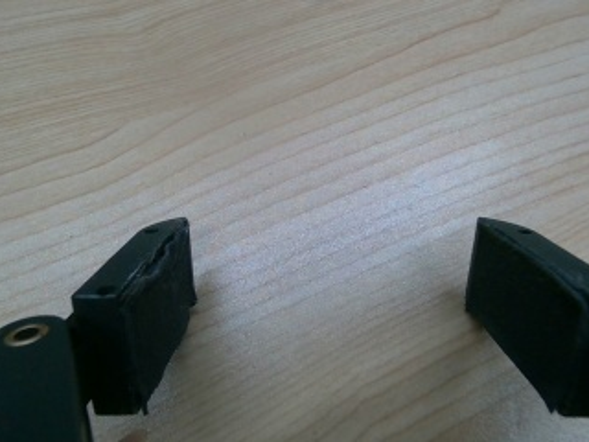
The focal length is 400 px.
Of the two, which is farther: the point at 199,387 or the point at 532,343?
the point at 199,387

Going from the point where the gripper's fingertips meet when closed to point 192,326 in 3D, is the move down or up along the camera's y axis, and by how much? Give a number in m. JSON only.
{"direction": "down", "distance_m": 0.019}

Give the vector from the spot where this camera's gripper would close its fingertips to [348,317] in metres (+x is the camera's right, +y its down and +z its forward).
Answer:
(0.005, 0.017, -0.011)

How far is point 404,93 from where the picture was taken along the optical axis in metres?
0.141

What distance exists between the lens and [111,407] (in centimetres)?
6.6

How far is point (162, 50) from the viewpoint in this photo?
153 mm

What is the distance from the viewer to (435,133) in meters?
0.132

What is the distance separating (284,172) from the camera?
0.125 metres

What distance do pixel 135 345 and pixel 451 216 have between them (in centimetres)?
9.1

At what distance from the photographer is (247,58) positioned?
15.0cm

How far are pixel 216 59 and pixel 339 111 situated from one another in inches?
2.05

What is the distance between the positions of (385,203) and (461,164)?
2.9 cm

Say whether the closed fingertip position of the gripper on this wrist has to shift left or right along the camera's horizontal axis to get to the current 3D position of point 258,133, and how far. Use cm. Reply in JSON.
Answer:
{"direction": "left", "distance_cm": 2.0}

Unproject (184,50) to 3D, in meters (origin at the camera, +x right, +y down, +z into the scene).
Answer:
(-0.042, -0.065, 0.153)

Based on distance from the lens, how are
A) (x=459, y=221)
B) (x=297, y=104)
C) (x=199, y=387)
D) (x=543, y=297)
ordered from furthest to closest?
(x=297, y=104) → (x=459, y=221) → (x=199, y=387) → (x=543, y=297)

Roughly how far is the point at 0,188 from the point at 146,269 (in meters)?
0.083

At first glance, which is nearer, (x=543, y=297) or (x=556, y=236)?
(x=543, y=297)

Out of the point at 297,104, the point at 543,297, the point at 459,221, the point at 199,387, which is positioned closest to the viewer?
the point at 543,297

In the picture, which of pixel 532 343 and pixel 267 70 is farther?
pixel 267 70

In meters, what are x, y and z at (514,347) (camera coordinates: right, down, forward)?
(0.042, 0.024, 0.076)

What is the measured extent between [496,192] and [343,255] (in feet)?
0.170

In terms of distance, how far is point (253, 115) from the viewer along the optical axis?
0.446 feet

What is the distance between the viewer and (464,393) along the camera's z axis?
0.306 ft

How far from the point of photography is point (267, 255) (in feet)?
0.364

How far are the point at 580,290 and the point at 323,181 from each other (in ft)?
0.244

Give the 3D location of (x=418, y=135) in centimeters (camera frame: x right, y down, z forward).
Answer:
(4.1, -2.8, 13.2)

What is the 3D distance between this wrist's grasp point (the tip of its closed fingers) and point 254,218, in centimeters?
2.2
